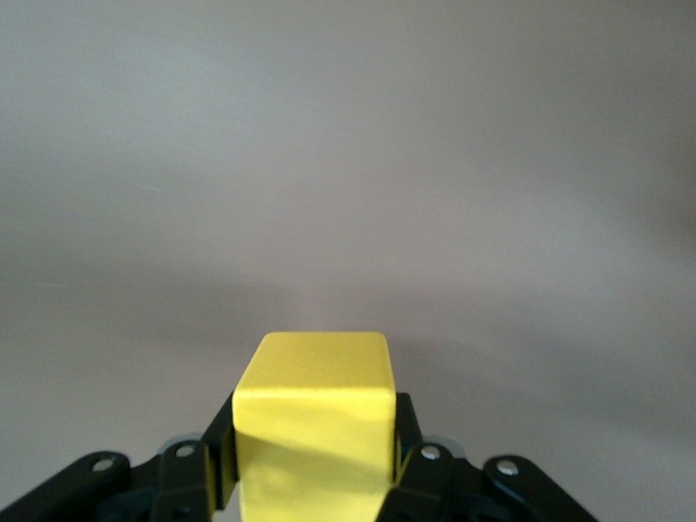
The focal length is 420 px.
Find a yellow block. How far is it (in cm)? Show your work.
Pixel: (314, 418)
Endpoints: (234, 426), (394, 426)
Size in the image = 394 − 234 = 160 px
True size ≈ 5.1 cm
Depth = focal length × true size / size in the image = 420 × 5.1 / 160 = 13.4 cm
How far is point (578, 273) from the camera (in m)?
0.262
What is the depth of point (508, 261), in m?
0.263
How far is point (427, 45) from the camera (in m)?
0.246
